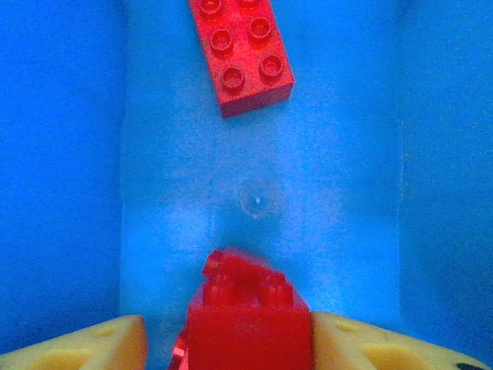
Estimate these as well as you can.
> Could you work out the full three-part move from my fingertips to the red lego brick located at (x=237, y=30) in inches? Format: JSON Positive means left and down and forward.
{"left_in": -0.2, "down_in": -3.1, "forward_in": 3.3}
